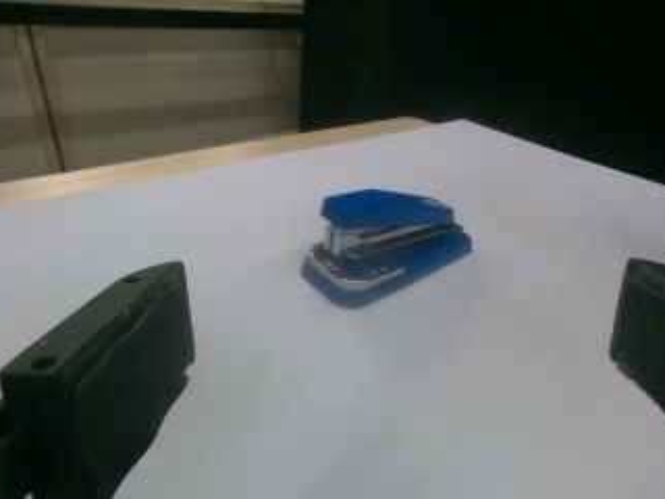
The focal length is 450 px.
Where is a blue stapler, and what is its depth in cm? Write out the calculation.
Location: (393, 238)
Endpoints: (302, 273), (441, 204)
Apparent size = sqrt((441 - 302)^2 + (273 - 204)^2) = 155 px
Actual size: about 11.2 cm
Distance from the camera = focal length * actual size / apparent size = 450 * 11.2 / 155 = 32.5 cm
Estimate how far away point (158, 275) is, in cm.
7.6
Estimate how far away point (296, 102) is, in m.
1.872
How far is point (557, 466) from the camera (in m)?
0.200
